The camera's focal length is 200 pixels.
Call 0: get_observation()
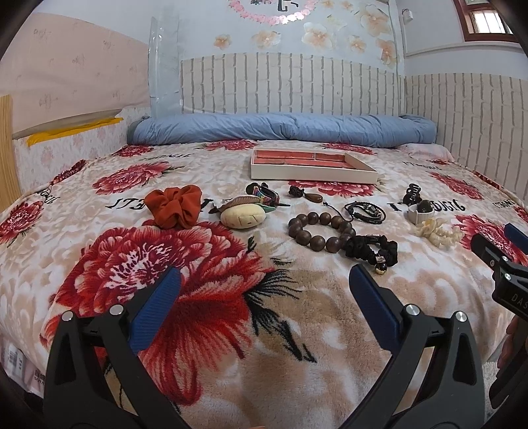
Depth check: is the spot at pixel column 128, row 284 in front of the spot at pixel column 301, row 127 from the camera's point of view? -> yes
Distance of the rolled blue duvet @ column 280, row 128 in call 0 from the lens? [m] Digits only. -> 1.035
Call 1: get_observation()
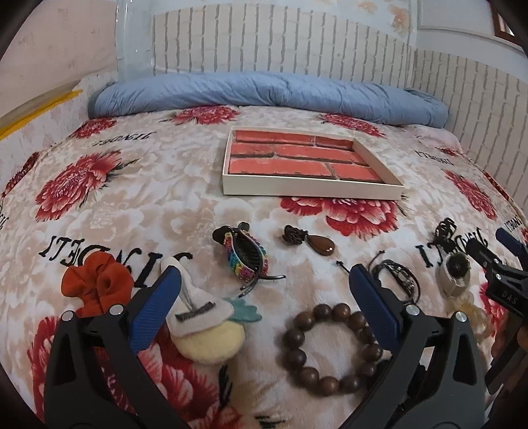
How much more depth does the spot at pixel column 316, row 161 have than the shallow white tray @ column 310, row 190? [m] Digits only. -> 0.111
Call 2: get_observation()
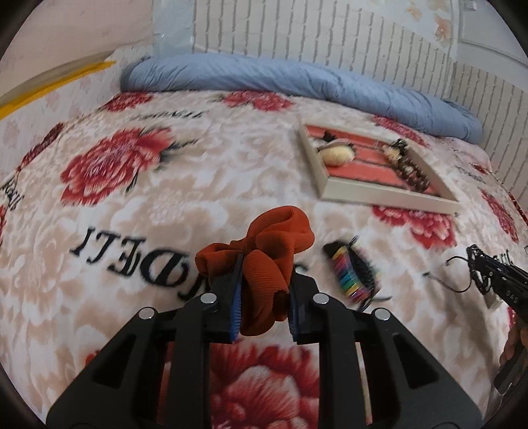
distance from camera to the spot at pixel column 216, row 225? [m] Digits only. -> 0.224
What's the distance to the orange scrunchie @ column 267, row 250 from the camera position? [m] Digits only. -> 0.103
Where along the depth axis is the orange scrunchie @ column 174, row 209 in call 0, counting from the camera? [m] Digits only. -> 0.262
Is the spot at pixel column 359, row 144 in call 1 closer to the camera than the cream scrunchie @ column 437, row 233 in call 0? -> no
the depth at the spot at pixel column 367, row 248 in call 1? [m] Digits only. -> 0.247
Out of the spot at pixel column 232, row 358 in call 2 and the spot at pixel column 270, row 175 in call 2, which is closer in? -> spot at pixel column 232, row 358 in call 2
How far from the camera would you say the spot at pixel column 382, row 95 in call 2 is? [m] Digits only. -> 0.713
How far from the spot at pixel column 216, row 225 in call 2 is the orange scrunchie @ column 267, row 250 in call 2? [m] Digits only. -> 0.133
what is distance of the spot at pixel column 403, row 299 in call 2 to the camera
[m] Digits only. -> 0.172
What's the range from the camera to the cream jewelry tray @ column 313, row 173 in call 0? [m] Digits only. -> 0.471
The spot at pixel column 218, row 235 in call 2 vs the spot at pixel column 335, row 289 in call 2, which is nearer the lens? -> spot at pixel column 335, row 289 in call 2
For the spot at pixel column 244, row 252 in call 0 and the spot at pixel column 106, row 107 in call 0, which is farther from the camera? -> spot at pixel column 106, row 107 in call 0
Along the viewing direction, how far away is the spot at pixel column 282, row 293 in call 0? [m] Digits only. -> 0.176
